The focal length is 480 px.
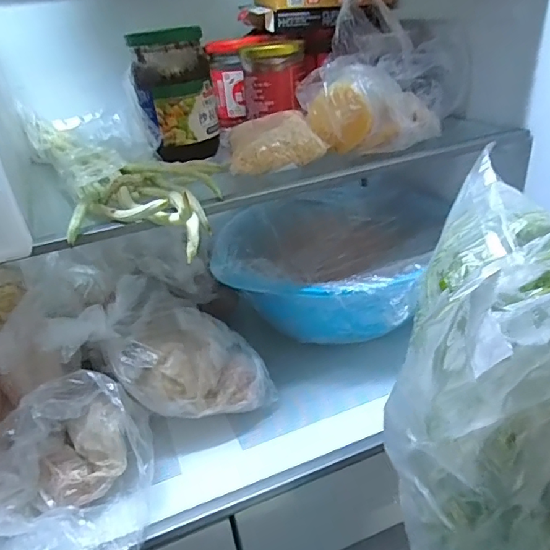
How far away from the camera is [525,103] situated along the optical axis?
1.538 ft

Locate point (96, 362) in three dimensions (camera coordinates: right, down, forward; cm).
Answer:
(-17.1, 8.4, 46.1)

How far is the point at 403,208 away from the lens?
24.67 inches

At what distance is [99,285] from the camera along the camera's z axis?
470mm

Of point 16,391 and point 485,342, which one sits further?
point 16,391

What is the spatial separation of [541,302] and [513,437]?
0.065 meters

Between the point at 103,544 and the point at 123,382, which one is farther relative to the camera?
the point at 123,382

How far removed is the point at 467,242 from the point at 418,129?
8.84 inches

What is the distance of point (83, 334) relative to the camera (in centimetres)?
40.6

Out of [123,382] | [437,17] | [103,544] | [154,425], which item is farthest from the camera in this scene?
[437,17]

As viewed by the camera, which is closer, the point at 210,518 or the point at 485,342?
the point at 485,342

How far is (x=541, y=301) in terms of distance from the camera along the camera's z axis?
189 mm

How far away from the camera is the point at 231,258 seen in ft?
1.713

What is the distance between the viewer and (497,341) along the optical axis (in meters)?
0.150

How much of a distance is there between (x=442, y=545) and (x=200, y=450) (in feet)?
0.813

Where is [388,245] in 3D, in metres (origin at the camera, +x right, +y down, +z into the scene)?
(0.134, -0.034, 0.571)

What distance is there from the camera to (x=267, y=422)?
0.453 m

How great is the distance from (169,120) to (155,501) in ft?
1.122

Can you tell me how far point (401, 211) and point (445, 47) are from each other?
7.60 inches

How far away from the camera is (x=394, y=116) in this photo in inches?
17.00

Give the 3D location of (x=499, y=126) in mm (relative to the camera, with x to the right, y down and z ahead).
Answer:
(229, -151, 499)

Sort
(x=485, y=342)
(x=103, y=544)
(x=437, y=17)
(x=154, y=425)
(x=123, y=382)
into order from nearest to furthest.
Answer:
(x=485, y=342)
(x=103, y=544)
(x=123, y=382)
(x=154, y=425)
(x=437, y=17)

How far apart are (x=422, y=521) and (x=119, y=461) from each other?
0.837 feet
